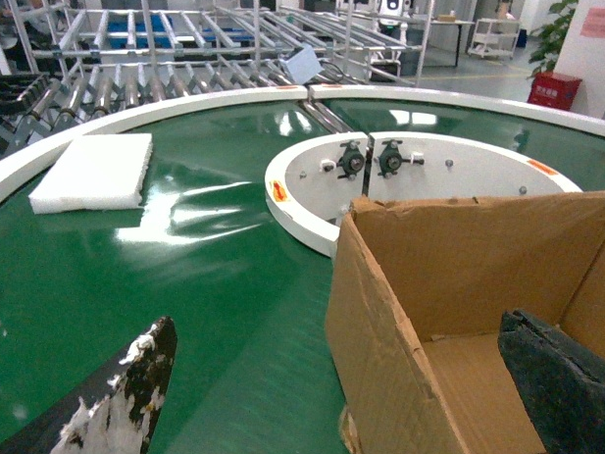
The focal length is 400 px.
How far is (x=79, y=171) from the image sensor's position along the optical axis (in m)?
0.806

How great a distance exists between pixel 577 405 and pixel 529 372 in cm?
1.5

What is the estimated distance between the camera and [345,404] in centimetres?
37.4

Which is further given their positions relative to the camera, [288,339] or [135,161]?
[135,161]

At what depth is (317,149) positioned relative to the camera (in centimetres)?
97.0

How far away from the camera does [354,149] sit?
1.018 m

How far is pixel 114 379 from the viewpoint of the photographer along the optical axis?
0.245 feet

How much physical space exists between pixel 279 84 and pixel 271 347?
5.087 ft

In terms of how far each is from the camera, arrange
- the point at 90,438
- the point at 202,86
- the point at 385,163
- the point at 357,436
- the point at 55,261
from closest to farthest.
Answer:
the point at 90,438, the point at 357,436, the point at 55,261, the point at 385,163, the point at 202,86

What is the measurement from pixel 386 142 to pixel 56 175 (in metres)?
0.755

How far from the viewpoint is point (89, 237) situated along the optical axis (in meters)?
0.671

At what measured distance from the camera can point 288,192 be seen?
0.739 metres

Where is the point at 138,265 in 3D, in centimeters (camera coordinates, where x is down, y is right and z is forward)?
(5.9, -25.1, 61.2)

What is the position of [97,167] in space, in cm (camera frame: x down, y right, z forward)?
(-12.3, -42.1, 82.5)

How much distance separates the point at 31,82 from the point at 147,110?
0.622 meters

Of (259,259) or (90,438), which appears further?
(259,259)

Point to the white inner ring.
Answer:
(299, 205)

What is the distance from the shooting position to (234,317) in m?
0.520
